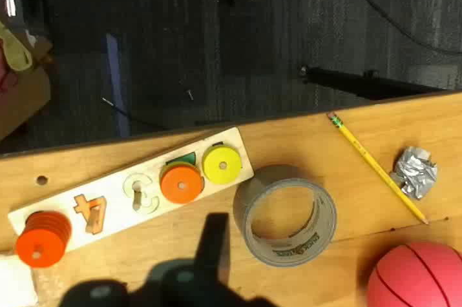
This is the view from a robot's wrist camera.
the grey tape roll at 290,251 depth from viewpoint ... 46.7 cm
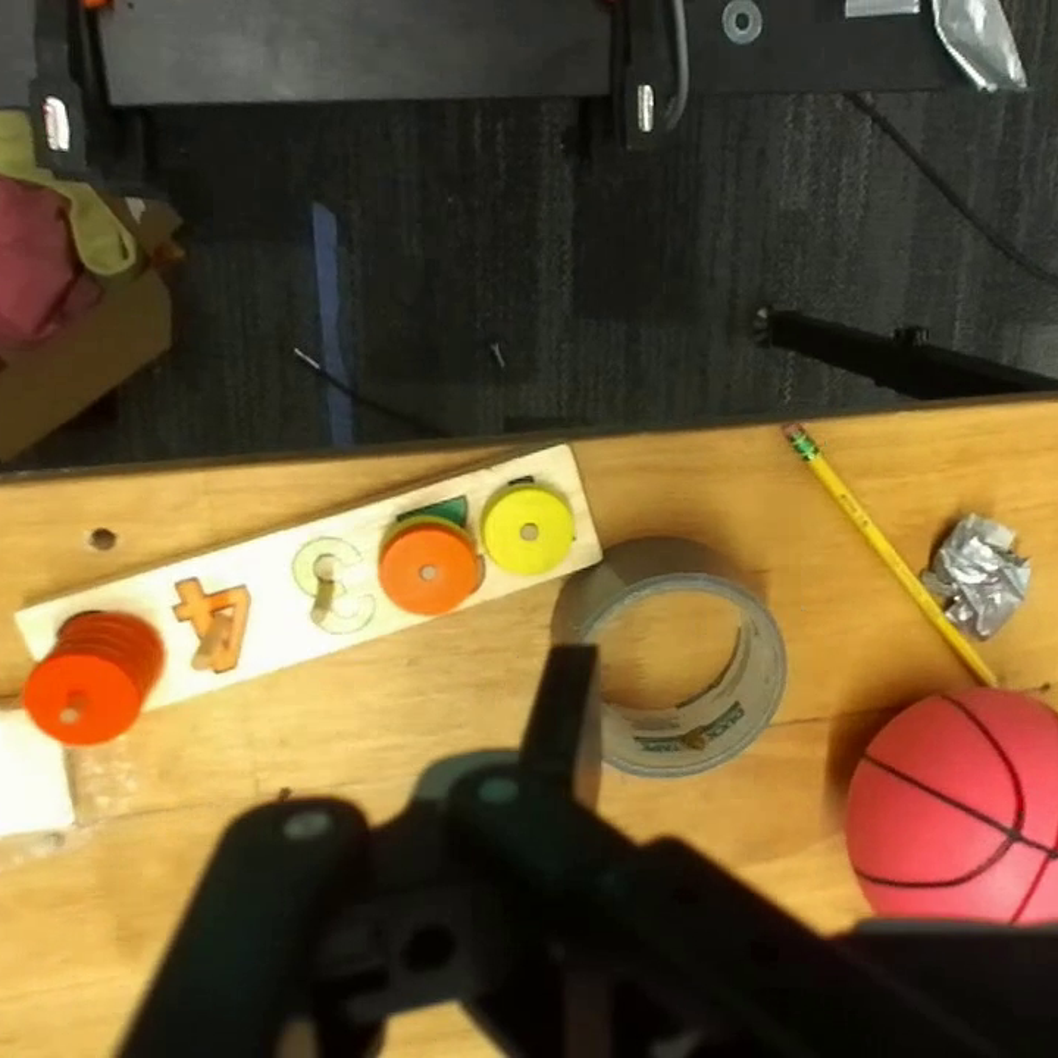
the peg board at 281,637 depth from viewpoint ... 42.3 cm
